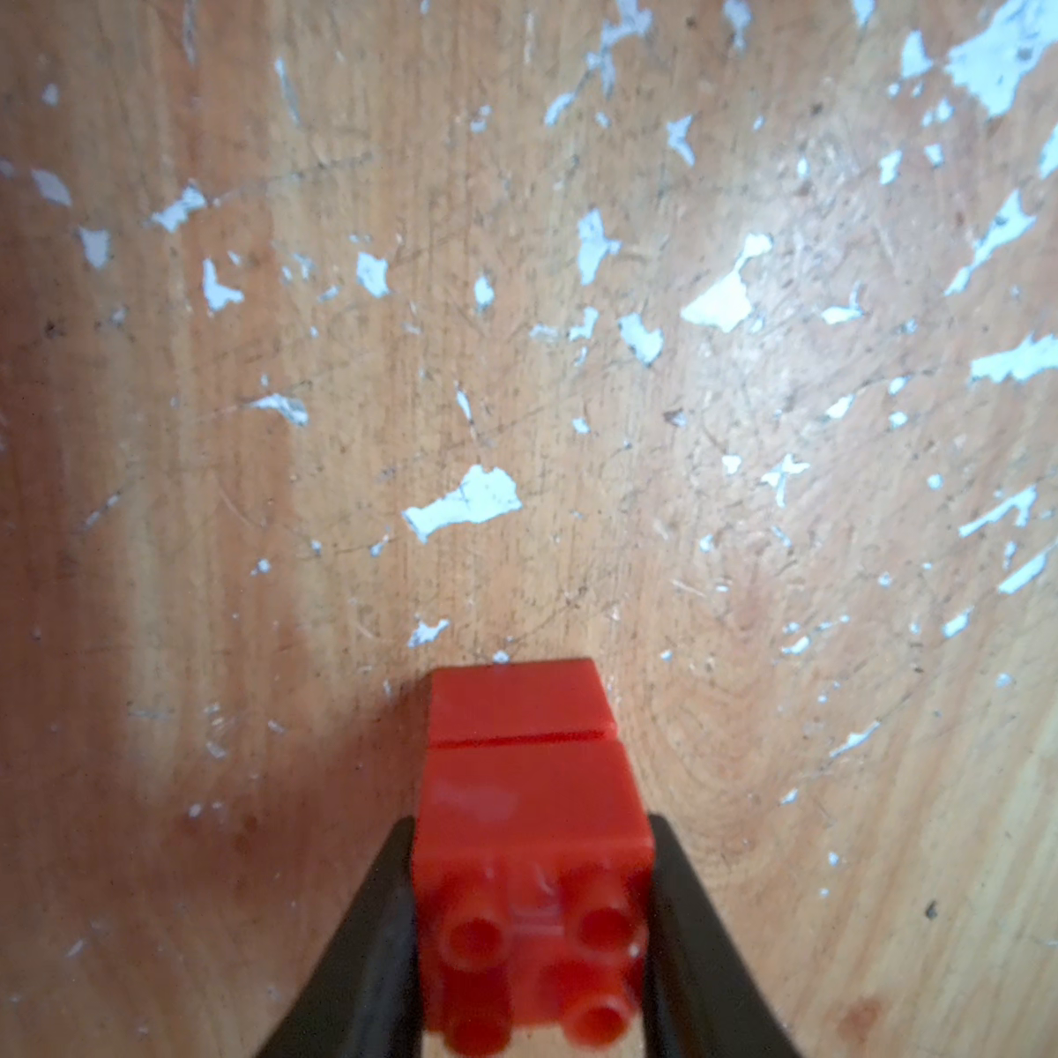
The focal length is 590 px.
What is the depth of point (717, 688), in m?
0.121
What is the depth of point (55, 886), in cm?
11.5
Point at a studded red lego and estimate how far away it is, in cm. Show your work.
Location: (531, 857)
Edge pixels: (412, 867), (653, 848)
Apparent span = sqrt((653 - 412)^2 + (867 - 848)^2) = 242 px
Physical span: about 3.0 cm
Depth = focal length * physical span / apparent span = 590 * 3.0 / 242 = 7.3 cm
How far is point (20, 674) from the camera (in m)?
0.102
